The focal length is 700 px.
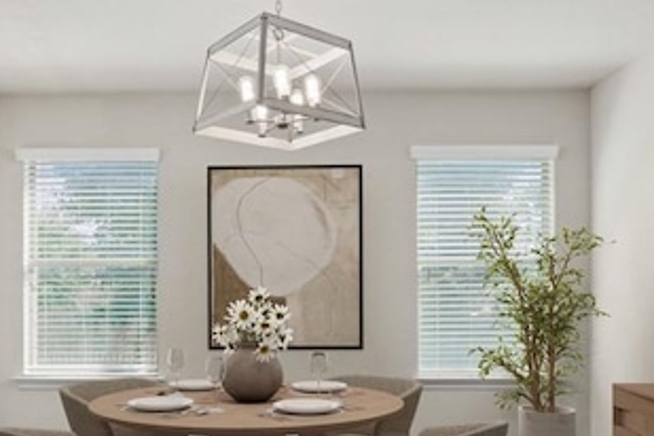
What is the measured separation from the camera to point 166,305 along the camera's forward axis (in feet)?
16.5

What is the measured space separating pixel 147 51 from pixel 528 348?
9.97 ft

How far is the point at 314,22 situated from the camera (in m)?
3.88

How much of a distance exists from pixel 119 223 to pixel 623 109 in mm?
3553

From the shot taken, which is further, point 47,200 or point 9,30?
point 47,200

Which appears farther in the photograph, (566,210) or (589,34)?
(566,210)

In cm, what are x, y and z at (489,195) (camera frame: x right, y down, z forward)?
(117, -14, 525)

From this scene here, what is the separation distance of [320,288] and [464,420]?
1.40 metres

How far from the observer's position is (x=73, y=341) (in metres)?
5.02

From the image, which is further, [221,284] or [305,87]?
[221,284]

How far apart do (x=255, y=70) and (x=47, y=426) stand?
11.5 ft

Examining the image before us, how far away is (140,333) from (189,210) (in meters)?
0.98

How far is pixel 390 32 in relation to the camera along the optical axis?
13.5 ft

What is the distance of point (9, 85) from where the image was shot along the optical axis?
492 centimetres

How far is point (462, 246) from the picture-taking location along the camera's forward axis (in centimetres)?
521

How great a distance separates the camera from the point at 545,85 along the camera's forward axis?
5.20 m

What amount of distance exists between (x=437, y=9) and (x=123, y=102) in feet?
8.12

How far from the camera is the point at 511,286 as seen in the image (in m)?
5.17

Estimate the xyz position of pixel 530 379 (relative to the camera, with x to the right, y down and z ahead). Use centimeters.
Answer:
(130, 106, 456)

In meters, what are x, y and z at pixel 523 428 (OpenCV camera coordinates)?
(1.26, 1.36, 4.50)

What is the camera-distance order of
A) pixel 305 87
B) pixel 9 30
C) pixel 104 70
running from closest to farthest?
pixel 305 87, pixel 9 30, pixel 104 70

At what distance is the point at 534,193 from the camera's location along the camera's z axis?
5279 millimetres

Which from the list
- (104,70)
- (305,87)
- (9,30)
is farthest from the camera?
(104,70)
